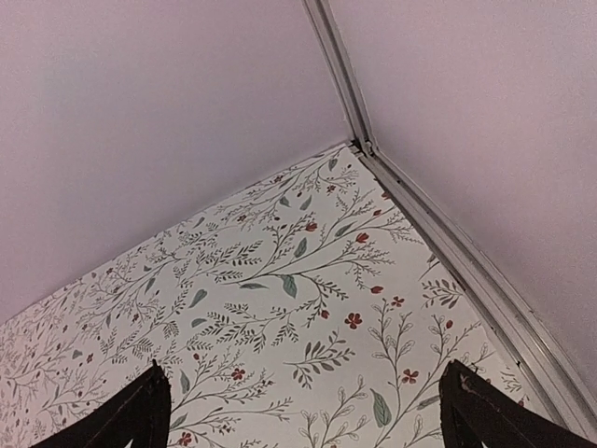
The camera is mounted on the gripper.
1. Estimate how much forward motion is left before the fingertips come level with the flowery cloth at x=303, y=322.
176 millimeters.
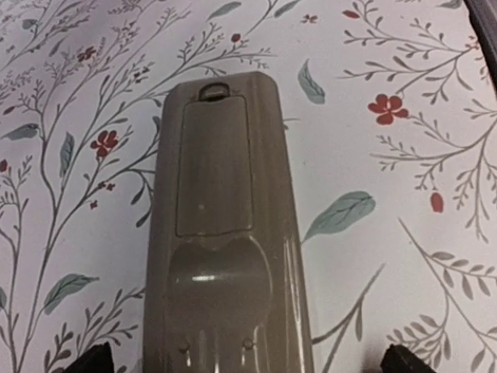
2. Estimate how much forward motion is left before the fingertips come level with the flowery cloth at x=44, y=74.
155 millimeters.
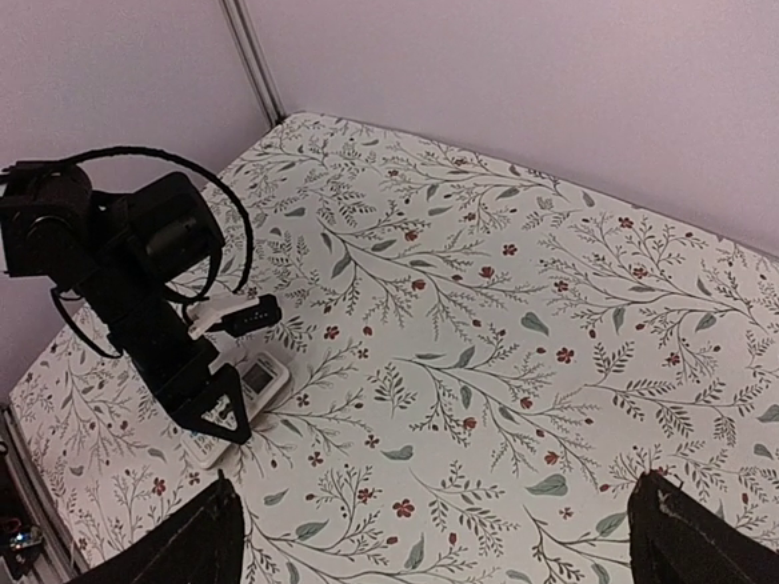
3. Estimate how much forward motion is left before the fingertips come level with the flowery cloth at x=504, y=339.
301 millimeters.
